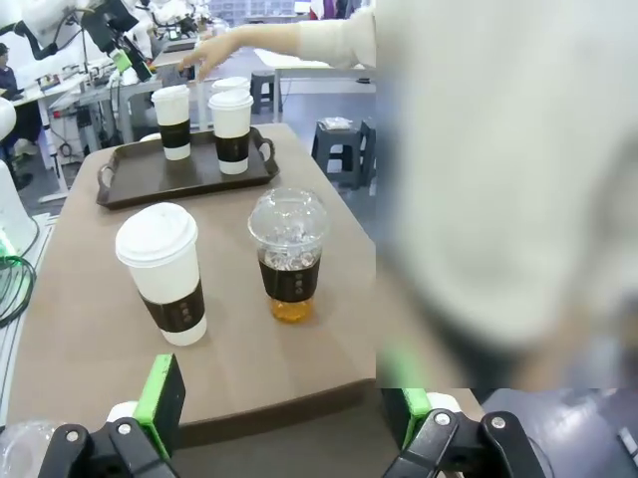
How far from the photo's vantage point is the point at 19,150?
2.208 meters

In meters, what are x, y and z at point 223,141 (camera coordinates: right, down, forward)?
(-0.195, -0.216, 0.696)

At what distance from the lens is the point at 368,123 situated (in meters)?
2.368

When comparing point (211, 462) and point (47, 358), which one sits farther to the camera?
point (47, 358)

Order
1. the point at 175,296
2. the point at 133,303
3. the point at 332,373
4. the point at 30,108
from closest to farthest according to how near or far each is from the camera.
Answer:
the point at 175,296 < the point at 332,373 < the point at 133,303 < the point at 30,108

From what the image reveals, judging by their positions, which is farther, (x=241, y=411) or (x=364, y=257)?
(x=364, y=257)

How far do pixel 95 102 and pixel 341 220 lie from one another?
2.307 metres

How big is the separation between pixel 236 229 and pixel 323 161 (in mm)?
1810

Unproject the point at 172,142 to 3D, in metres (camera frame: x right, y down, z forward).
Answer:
(-0.342, -0.245, 0.772)

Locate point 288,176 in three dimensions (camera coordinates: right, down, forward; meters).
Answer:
(-0.067, -0.155, 0.771)

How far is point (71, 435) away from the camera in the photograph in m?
0.071

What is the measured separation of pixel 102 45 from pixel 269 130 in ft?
1.893

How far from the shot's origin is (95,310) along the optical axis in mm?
457

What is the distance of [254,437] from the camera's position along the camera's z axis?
344mm

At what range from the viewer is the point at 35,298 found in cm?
45.9

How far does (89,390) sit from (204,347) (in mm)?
166

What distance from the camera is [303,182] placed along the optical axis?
2.462 ft

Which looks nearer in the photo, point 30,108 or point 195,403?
point 195,403

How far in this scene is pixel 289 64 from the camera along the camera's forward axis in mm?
1775

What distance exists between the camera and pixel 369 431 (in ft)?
1.171

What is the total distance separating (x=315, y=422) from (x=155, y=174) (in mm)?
648

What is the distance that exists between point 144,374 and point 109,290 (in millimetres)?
174

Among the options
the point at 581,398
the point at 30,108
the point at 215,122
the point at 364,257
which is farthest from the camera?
the point at 30,108
